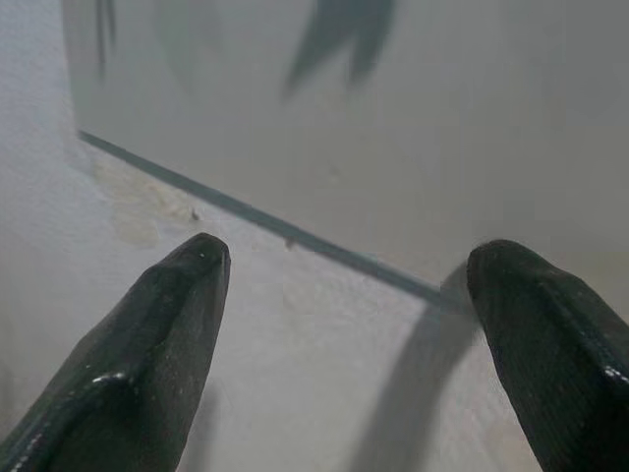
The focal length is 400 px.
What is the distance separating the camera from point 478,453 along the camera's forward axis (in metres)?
0.127

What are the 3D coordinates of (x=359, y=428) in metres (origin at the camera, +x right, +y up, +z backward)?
(0.018, -0.078, -0.157)

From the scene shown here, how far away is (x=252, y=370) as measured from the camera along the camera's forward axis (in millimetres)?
186

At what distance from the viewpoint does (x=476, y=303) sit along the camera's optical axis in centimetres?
9.9

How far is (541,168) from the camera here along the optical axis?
9.7cm

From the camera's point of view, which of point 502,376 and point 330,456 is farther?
point 330,456

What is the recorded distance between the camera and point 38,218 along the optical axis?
27.3 centimetres

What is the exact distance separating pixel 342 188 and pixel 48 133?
0.192 meters

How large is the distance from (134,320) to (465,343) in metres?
0.093

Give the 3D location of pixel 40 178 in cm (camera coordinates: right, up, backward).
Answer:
(-17.2, 3.3, -24.9)

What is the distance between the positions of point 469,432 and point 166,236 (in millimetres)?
148

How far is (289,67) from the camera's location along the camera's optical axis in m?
0.126

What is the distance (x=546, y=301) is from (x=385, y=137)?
0.209 ft

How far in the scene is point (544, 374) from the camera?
0.228 feet

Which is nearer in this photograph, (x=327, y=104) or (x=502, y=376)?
(x=502, y=376)

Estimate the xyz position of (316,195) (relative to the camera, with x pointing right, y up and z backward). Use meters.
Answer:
(0.001, 0.012, -0.132)

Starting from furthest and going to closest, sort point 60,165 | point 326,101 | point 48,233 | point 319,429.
point 48,233 > point 60,165 > point 319,429 > point 326,101

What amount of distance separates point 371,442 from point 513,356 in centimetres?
9.7

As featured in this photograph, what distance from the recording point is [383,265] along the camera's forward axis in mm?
125

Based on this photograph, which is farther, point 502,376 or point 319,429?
point 319,429

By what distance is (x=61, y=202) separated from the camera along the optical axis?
0.244 metres

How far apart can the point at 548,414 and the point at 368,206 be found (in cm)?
7.1

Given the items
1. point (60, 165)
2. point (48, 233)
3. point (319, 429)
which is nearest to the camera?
point (319, 429)
